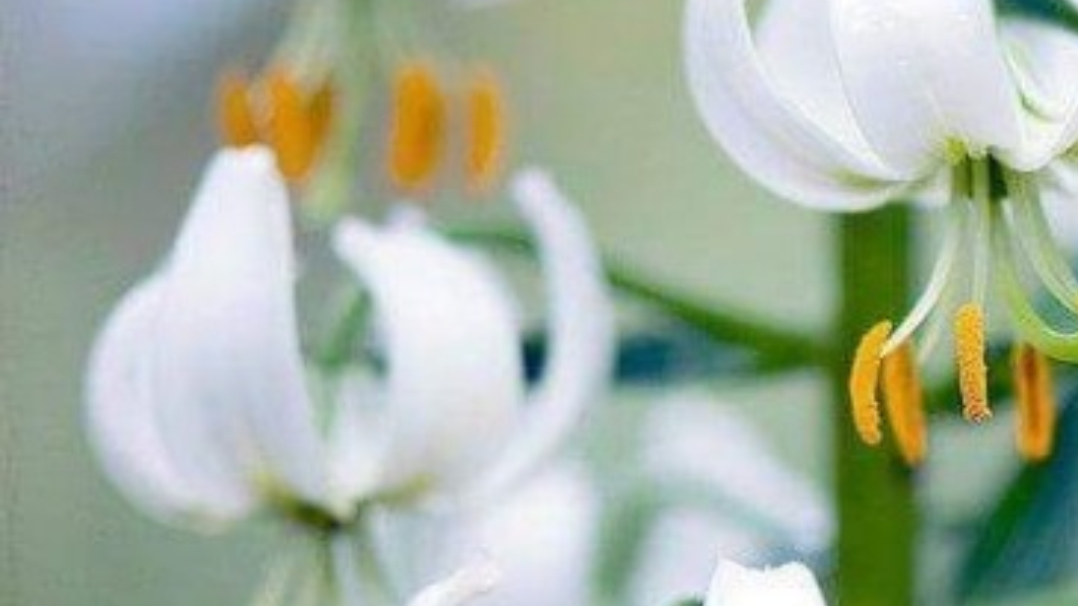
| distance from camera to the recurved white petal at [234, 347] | 36.5 cm |
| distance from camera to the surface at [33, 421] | 41.4 cm |
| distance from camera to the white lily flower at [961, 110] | 34.7 cm |
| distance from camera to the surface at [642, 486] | 41.3 cm |
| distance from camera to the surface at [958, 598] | 39.8 cm |
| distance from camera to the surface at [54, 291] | 42.7 cm |
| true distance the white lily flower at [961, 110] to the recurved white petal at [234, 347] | 5.9 cm |
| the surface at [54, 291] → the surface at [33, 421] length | 1.7 cm |
